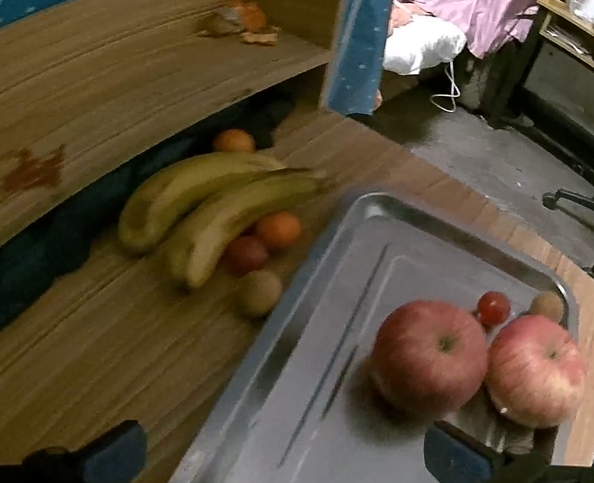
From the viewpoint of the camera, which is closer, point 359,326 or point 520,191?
point 359,326

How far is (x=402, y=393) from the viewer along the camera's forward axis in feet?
0.684

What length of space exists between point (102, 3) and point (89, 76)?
0.061 metres

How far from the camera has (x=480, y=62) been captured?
1.843 m

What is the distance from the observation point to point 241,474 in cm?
20.2

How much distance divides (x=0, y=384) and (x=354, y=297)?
0.233 m

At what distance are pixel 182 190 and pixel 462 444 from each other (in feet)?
0.804

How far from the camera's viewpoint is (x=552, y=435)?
22.4 cm

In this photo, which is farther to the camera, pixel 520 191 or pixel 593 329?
pixel 520 191

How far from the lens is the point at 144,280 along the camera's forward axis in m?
0.274

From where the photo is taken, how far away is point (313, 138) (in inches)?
15.73

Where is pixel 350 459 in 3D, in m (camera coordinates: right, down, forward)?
(0.030, 0.116, 0.216)

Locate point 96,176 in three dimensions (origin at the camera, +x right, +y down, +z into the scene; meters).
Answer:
(-0.121, -0.044, 0.250)

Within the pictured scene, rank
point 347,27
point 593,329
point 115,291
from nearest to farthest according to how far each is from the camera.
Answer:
point 115,291
point 593,329
point 347,27

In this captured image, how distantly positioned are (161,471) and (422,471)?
0.144 metres

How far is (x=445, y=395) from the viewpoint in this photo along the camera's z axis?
7.96 inches

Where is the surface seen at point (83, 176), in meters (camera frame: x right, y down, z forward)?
(-0.126, -0.043, 0.241)

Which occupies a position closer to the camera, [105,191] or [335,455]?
[335,455]

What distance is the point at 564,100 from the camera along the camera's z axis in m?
1.935

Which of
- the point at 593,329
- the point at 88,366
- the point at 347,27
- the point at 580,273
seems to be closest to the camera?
the point at 88,366

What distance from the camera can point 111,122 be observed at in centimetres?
27.3

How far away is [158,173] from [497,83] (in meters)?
2.021

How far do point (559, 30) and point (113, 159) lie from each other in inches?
81.78
